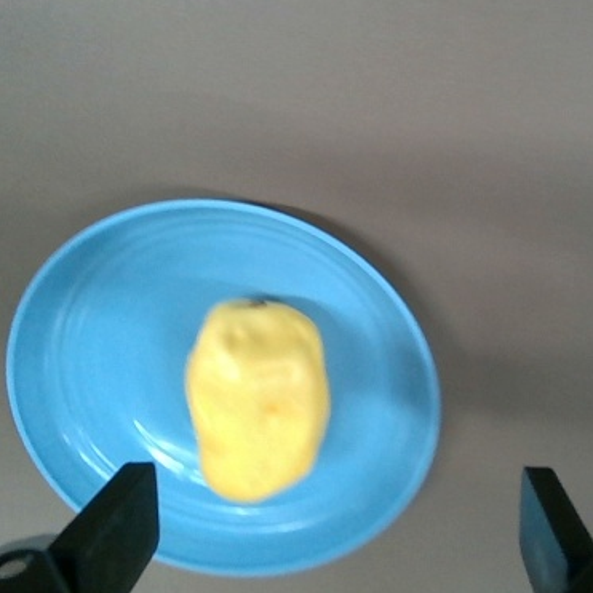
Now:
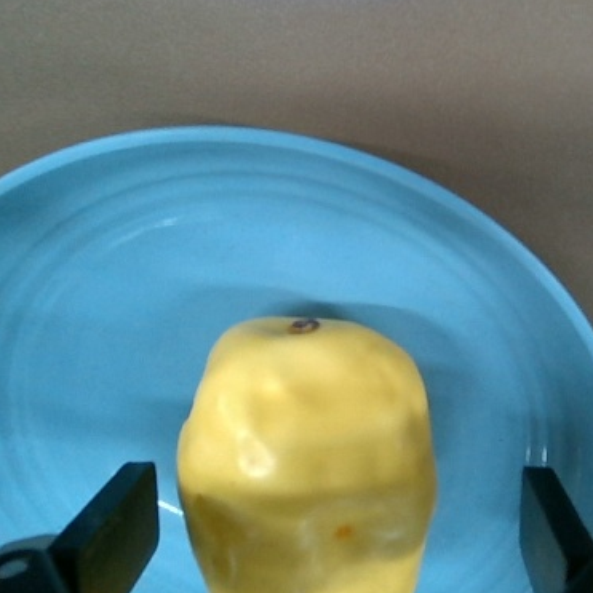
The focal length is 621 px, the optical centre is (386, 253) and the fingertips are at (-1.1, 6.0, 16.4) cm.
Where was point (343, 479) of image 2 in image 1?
[273, 381]
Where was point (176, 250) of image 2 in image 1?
[186, 262]
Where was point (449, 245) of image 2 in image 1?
[340, 265]
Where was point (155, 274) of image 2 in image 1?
[175, 275]
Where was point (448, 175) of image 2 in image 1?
[333, 225]
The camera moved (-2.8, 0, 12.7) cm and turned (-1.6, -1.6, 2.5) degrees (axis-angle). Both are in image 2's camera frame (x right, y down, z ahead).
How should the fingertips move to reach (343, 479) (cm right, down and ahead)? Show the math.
Match in image 1: (273, 381)
Lens distortion: small
Without the rotation = (273, 381) rotated by (1.6, 1.6, -2.5) degrees = (297, 367)
Shift in y = 367 - 479 = -112 px
Pixels from centre = 367 - 253 = 114 px
Depth = (focal length * move down - pixels from centre * move ahead) / shift = (621 * 0 - 114 * 12.7) / (-112) = (0 - 1447.8) / (-112) = -1447.8 / (-112) = 12.9 cm
Right of the camera = (x - centre x) * depth / focal length = (343 - 386) * 12.9 / 621 = -0.9 cm
Down from the camera = (y - centre y) * depth / focal length = (479 - 253) * 12.9 / 621 = 4.7 cm
From the fingertips = (right, down, depth) - fingertips = (-0.9, 4.7, 12.9) - (-1.1, 6.0, 16.4) = (0.2, -1.3, -3.5) cm
Between the fingers? maybe
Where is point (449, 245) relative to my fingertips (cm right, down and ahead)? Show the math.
Match in image 1: (340, 265)
Lens distortion: small
Without the rotation = (340, 265) rotated by (1.6, 1.6, -2.5) degrees = (358, 249)
Shift in x = 358 - 449 = -91 px
Pixels from centre = 358 - 386 = -28 px
Depth = (focal length * move right - pixels from centre * move ahead) / shift = (621 * (-2.8) - (-28) * 12.7) / (-91) = (-1738.8 - (-355.6)) / (-91) = -1383.2 / (-91) = 15.2 cm
Right of the camera = (x - centre x) * depth / focal length = (449 - 386) * 15.2 / 621 = 1.5 cm
Down from the camera = (y - centre y) * depth / focal length = (245 - 253) * 15.2 / 621 = -0.2 cm
From the fingertips = (right, down, depth) - fingertips = (1.5, -0.2, 15.2) - (-1.1, 6.0, 16.4) = (2.6, -6.2, -1.2) cm
Between the fingers? no
